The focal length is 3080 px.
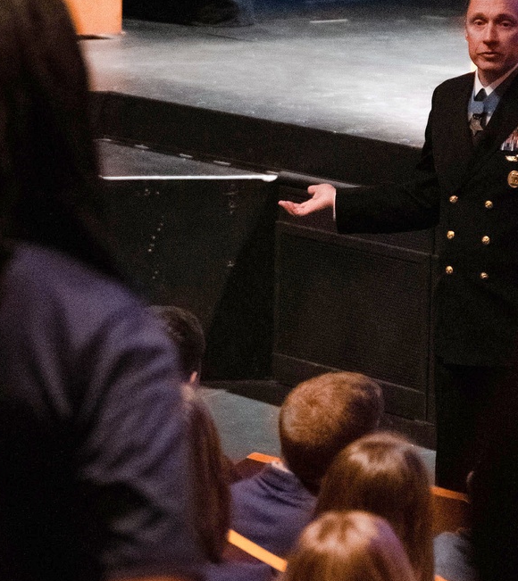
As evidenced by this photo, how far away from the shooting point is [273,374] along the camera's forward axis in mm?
10437

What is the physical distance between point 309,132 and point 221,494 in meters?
5.31

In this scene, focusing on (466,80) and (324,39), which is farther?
(324,39)

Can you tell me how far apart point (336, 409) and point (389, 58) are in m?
8.84

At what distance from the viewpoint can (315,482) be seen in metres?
5.76

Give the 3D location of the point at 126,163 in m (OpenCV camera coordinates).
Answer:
(-0.46, -0.44, 10.81)

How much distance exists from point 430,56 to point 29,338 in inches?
495

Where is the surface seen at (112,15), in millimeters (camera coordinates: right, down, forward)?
(-774, -1448, 16264)

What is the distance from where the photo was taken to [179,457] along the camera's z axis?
2140mm

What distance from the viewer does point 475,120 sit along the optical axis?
6.90 meters

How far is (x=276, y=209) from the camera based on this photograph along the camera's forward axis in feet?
34.2

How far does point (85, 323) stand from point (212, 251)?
8255mm

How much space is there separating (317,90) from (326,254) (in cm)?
235

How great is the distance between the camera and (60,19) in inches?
88.1

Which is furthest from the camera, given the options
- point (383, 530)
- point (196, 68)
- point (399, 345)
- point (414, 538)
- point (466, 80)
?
point (196, 68)

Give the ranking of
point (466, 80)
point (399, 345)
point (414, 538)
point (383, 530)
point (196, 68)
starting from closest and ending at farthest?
point (383, 530)
point (414, 538)
point (466, 80)
point (399, 345)
point (196, 68)

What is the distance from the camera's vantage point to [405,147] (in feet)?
32.0

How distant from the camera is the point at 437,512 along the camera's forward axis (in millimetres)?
6375

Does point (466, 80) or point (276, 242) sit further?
point (276, 242)

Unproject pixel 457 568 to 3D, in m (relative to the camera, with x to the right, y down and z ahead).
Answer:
(0.36, 0.51, 5.61)

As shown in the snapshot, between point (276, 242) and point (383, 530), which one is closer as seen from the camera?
point (383, 530)

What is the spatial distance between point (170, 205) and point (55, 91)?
812 cm

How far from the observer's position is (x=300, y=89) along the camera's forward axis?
40.6ft
